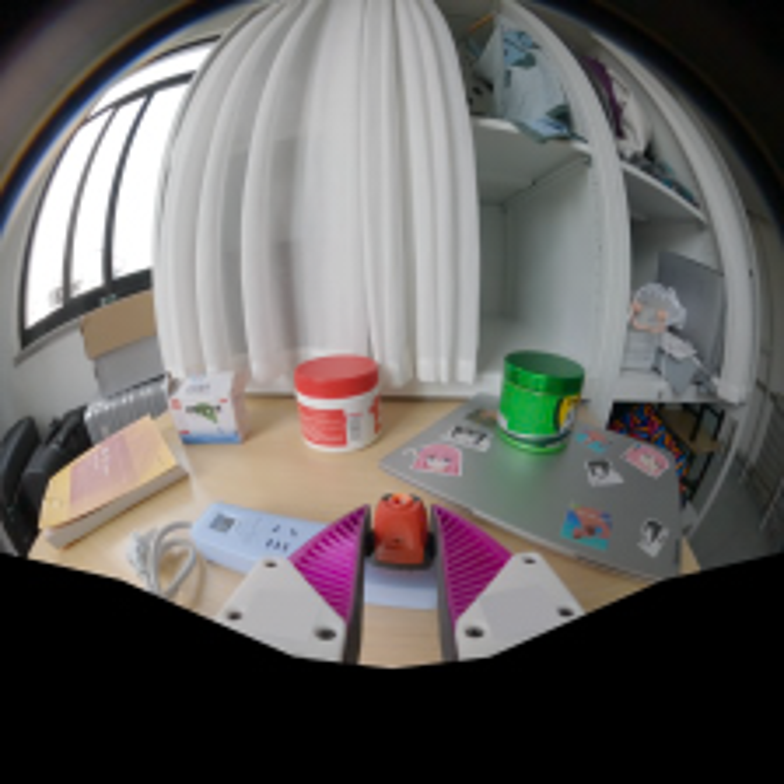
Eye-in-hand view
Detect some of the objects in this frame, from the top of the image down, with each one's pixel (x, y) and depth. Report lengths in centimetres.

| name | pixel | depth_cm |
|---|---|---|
| white jar with red lid | [337, 397] | 30.8 |
| small white box | [204, 407] | 32.8 |
| green jar | [537, 411] | 28.0 |
| anime figure | [432, 456] | 30.0 |
| silver laptop | [607, 498] | 21.4 |
| blue power strip | [236, 537] | 17.9 |

